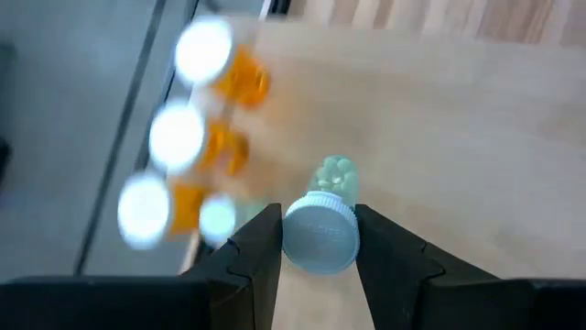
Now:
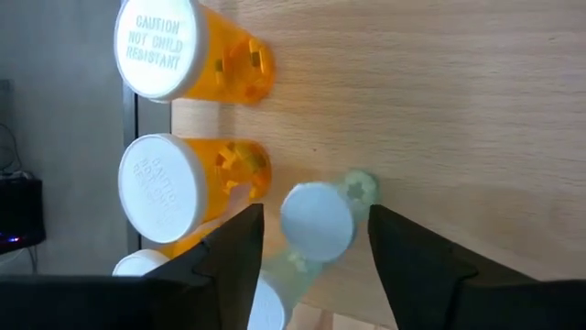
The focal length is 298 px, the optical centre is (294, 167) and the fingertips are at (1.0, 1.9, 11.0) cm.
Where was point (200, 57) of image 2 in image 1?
[227, 67]
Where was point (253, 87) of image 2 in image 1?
[251, 98]
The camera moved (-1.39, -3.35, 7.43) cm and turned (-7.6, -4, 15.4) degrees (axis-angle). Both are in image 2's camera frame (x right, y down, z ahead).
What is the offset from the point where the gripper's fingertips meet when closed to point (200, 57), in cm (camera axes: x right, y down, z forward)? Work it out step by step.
Same point in image 1: (227, 67)
Lens distortion: small
Without the rotation = (227, 67) rotated by (7.6, 4, -15.4) degrees = (215, 43)
Disparity in x = 215 - 200 = 15 px
Pixels from centre = 215 - 294 = -79 px
Depth = (focal length * move right - pixels from centre * move ahead) / disparity = (298 * (-1.39) - (-79) * 7.43) / 15 = (-414.22 - (-586.97)) / 15 = 172.75 / 15 = 11.5 cm
Right of the camera = (x - centre x) * depth / focal length = (200 - 294) * 11.5 / 298 = -3.6 cm
Down from the camera = (y - centre y) * depth / focal length = (57 - 167) * 11.5 / 298 = -4.2 cm
Offset = (right, down, depth) - fingertips = (-3.6, -4.2, 11.5) - (1.0, 1.9, 11.0) = (-4.6, -6.1, 0.5) cm
Would the fingertips close on that exact spot? no
